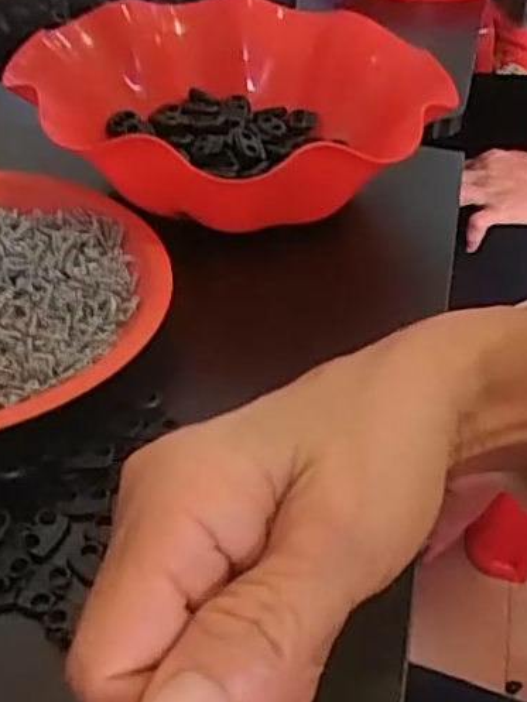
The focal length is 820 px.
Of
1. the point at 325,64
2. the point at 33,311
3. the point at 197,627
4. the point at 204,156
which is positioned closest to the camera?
the point at 197,627

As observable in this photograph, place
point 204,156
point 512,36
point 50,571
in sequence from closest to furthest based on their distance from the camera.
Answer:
point 50,571 < point 204,156 < point 512,36

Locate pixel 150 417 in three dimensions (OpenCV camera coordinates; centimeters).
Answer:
(-4.4, 2.6, 32.3)

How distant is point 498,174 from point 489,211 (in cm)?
4.2

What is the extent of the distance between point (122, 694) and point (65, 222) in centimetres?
27.4

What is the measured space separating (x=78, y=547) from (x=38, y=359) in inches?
3.31

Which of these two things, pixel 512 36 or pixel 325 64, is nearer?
pixel 325 64

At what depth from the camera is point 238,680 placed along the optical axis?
16.0 cm

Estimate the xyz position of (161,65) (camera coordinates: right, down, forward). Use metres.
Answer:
(-0.067, -0.188, 0.544)

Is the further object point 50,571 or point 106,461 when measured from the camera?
point 106,461

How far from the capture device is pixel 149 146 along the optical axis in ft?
1.193

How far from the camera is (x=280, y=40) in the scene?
1.753ft

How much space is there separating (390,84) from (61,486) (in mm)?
299

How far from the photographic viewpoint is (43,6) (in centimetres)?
66.0

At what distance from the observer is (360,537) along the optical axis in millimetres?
169

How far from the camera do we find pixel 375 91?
480mm

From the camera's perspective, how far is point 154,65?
54.1 centimetres

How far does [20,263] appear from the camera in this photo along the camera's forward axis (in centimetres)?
38.4

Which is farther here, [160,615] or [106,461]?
[106,461]

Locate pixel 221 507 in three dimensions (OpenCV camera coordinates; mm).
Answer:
(-9, 33, 172)

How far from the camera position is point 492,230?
2.575 feet

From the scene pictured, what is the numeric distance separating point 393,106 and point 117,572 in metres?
0.341

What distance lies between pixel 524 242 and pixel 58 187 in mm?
518
